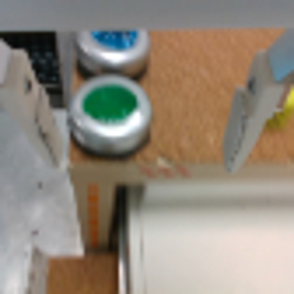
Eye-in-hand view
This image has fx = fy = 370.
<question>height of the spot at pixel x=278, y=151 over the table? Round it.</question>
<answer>Its height is 0 inches.</answer>
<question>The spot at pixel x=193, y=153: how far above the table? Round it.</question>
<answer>Its height is 0 inches.</answer>
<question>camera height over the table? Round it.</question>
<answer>It's 11 inches up.</answer>
